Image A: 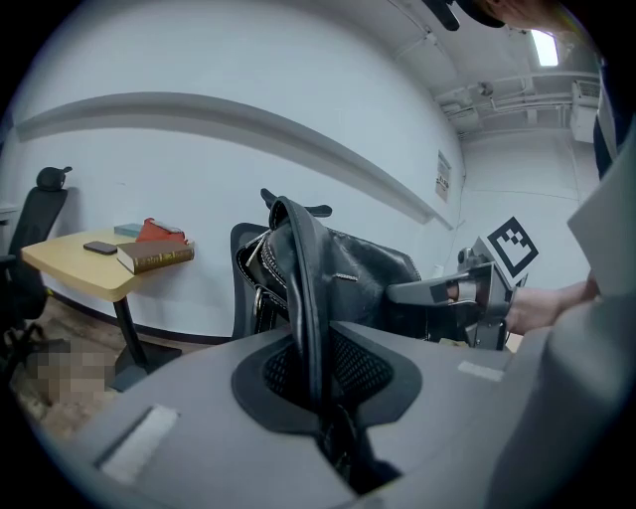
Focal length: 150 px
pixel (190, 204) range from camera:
24.2 inches
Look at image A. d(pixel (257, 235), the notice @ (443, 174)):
78.2 inches
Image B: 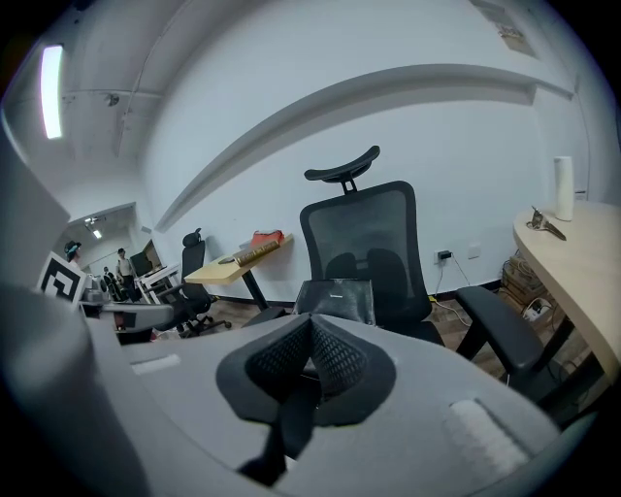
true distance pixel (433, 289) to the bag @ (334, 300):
33.6 inches
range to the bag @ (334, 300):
16.3 inches
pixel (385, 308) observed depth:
18.8 inches
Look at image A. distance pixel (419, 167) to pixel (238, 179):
56.1 inches
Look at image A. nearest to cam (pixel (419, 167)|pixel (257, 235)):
pixel (257, 235)
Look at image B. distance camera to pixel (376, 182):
28.5 inches
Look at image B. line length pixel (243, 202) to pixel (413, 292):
48.4 inches
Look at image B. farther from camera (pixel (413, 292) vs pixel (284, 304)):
pixel (284, 304)
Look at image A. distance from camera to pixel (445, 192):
53.7 inches
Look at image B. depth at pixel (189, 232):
62.6 inches
